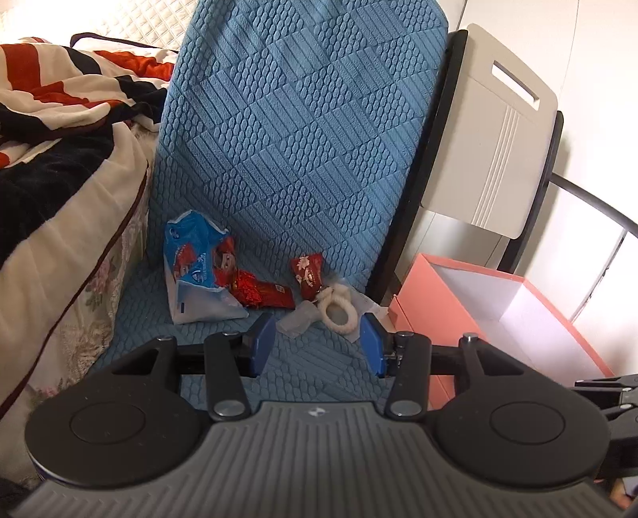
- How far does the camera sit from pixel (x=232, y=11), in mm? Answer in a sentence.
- The camera sees pixel (x=232, y=11) at a depth of 284 mm.
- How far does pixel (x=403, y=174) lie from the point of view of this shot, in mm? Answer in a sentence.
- The distance from the camera to pixel (x=403, y=174) comes out to 410 mm.
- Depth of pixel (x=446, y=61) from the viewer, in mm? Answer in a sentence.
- The image puts pixel (x=446, y=61) at a depth of 355 mm.
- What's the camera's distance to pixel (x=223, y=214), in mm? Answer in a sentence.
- By my estimate, pixel (x=223, y=214) is 414 mm from the camera.
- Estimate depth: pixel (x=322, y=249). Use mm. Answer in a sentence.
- Looking through the camera, pixel (x=322, y=249) is about 463 mm away.
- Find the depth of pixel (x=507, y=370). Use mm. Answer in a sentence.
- Along the camera's viewing axis, pixel (x=507, y=370) is 71 mm out.
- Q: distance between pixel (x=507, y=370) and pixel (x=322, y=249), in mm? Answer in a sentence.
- Pixel (x=322, y=249) lies at a distance from pixel (x=507, y=370) of about 397 mm.
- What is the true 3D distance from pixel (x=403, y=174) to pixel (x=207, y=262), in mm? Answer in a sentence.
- The estimated distance from pixel (x=207, y=262) to pixel (x=403, y=174) is 292 mm.
